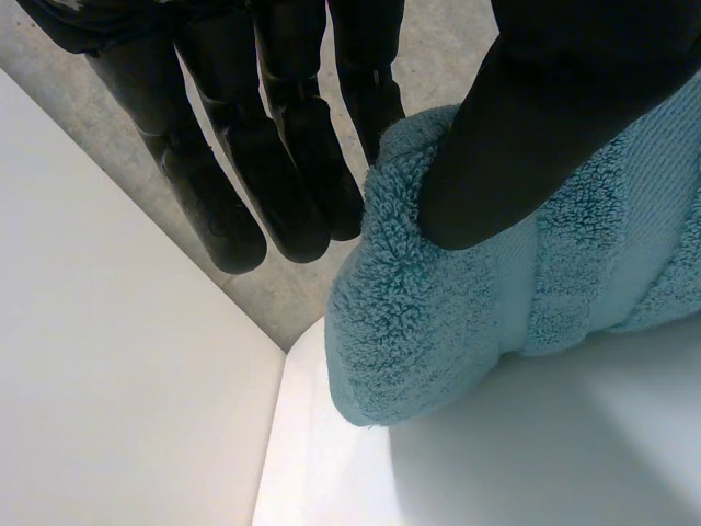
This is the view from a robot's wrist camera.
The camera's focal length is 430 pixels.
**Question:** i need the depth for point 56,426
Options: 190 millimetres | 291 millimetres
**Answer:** 291 millimetres

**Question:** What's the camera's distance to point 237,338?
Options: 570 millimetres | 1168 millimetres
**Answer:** 570 millimetres

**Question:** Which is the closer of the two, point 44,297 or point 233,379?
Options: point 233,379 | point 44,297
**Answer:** point 44,297

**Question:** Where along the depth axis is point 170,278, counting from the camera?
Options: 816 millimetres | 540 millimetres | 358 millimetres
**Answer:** 540 millimetres

